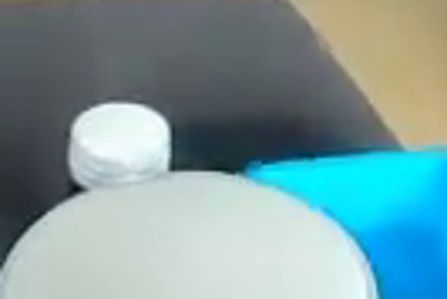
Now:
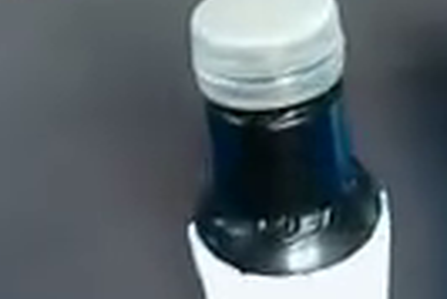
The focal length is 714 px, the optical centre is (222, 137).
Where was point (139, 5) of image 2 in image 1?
out of view
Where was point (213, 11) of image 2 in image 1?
[88, 127]
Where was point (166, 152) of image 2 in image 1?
out of view
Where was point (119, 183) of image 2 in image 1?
out of view
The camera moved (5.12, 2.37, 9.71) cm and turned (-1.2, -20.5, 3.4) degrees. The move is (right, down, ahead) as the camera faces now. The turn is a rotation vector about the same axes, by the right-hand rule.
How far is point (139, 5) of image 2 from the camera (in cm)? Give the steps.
Same point in image 1: out of view, so can't triangulate
Estimated depth ≈ 67.4 cm
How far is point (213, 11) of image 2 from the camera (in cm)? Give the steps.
Same point in image 1: (88, 127)
Lens distortion: small
With the camera's turn undone = (88, 127) rotated by (1.2, 20.5, -3.4) degrees = (345, 112)
Shift in x = 345 - 213 = 132 px
Pixels from centre = 345 - 222 = 123 px
Depth = (focal length * move right - pixels from centre * move ahead) / shift = (714 * 5.12 - 123 * 9.71) / 132 = (3655.68 - 1194.33) / 132 = 2461.35 / 132 = 18.6 cm
